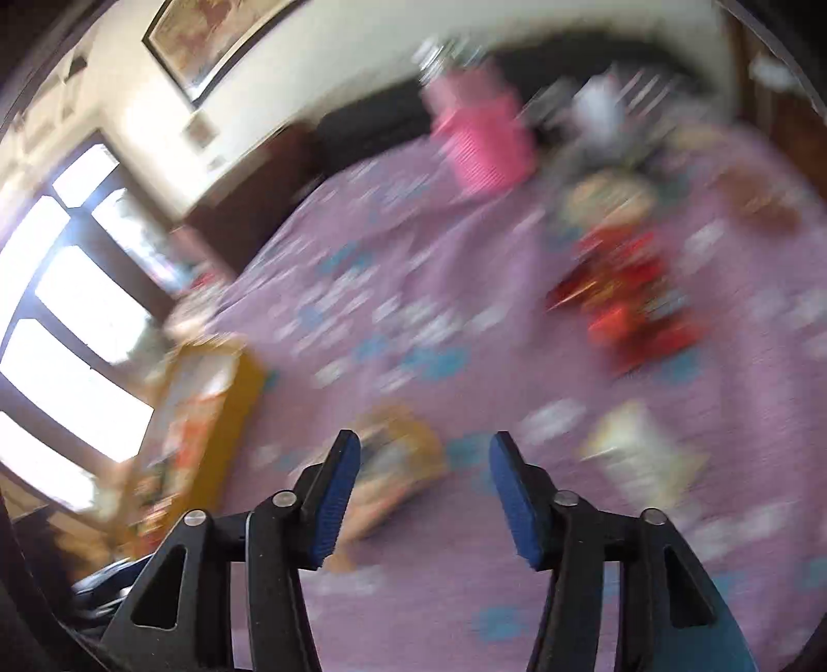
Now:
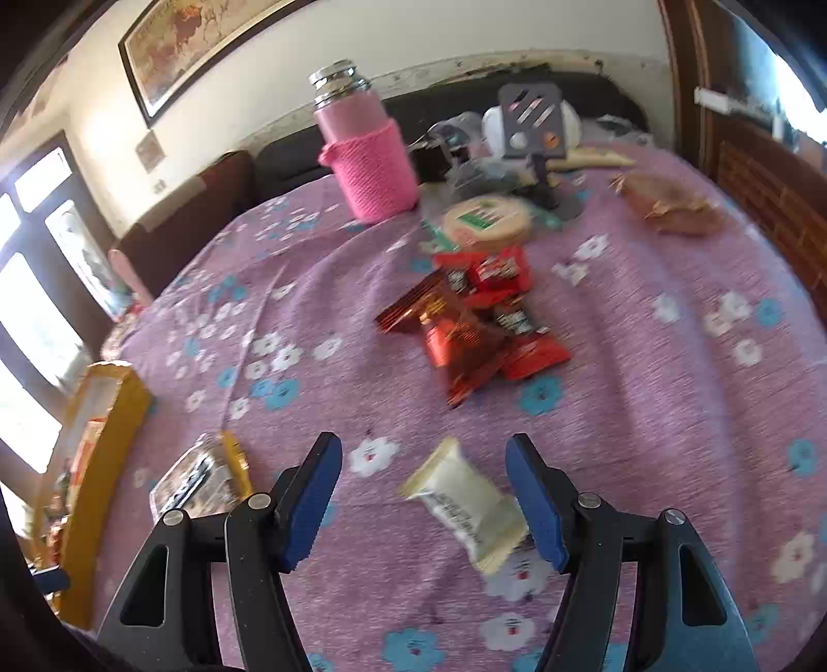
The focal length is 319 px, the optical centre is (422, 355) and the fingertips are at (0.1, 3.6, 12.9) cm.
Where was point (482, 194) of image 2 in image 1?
[599, 170]
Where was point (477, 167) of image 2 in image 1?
[594, 146]
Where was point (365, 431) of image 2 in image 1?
[542, 399]
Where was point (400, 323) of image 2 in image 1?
[569, 302]
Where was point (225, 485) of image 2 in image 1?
[414, 455]
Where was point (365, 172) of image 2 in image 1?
[480, 146]
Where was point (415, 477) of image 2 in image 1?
[594, 439]
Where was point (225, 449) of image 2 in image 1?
[402, 419]
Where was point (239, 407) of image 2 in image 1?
[392, 379]
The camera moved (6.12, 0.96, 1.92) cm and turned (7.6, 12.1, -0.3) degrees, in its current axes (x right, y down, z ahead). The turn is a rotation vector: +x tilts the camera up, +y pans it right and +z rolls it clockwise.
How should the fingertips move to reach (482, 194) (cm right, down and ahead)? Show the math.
In image 1: (599, 170)
Lens distortion: too large to triangulate
Depth: about 27.1 cm
Right of the camera: about 5.7 cm
Down from the camera: about -15.3 cm
Offset = (right, down, depth) - fingertips = (5.7, -15.3, 27.1) - (0.1, 3.6, 12.9) = (5.6, -18.9, 14.2) cm
Is that point where the fingertips would close? no
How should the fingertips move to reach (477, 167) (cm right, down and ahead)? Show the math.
In image 1: (594, 146)
Lens distortion: too large to triangulate
Depth: about 26.5 cm
Right of the camera: about 5.4 cm
Down from the camera: about -18.1 cm
Offset = (right, down, depth) - fingertips = (5.4, -18.1, 26.5) - (0.1, 3.6, 12.9) = (5.3, -21.7, 13.6) cm
Is that point where the fingertips would close? no
